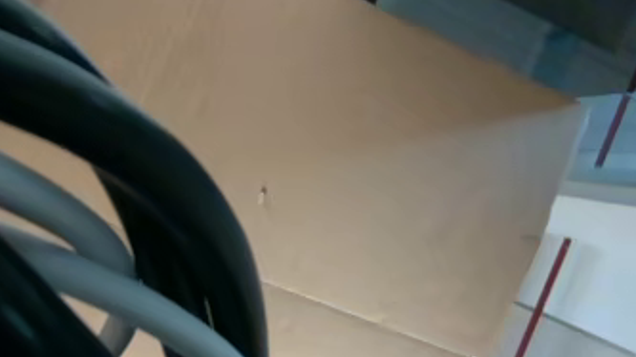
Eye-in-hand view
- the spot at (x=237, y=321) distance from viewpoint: 83 millimetres
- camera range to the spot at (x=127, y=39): 799 millimetres
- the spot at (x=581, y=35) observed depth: 2957 millimetres
